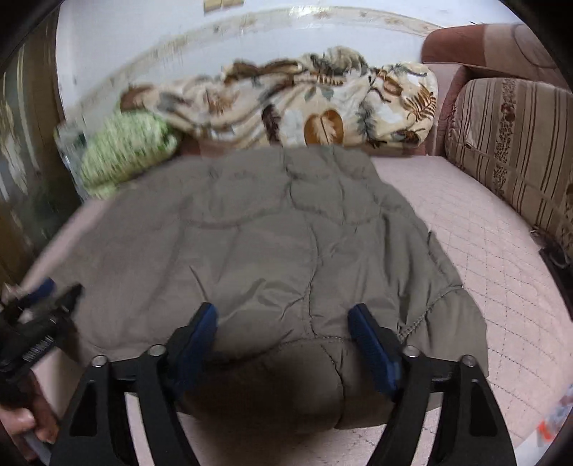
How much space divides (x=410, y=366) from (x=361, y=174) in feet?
0.695

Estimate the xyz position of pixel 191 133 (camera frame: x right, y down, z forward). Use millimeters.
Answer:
(-265, -331, 541)

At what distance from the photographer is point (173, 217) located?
0.171m

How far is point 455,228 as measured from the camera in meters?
0.273

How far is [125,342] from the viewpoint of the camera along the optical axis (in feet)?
0.327

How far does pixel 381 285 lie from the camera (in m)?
0.126

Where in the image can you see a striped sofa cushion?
(512, 143)

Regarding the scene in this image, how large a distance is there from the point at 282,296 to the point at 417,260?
0.090m

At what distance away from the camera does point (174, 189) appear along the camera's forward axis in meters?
0.201

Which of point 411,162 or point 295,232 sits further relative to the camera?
point 411,162

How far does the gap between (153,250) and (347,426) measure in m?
0.175

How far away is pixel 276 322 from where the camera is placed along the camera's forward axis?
0.116 metres

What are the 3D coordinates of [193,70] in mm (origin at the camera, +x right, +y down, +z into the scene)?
(-375, -745, 648)

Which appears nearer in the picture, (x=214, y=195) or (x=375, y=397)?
(x=375, y=397)

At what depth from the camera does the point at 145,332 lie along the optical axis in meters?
0.107

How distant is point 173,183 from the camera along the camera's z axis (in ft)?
0.687

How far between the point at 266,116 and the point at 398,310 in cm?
59.2

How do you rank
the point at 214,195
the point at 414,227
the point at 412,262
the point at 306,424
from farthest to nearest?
the point at 214,195
the point at 414,227
the point at 412,262
the point at 306,424
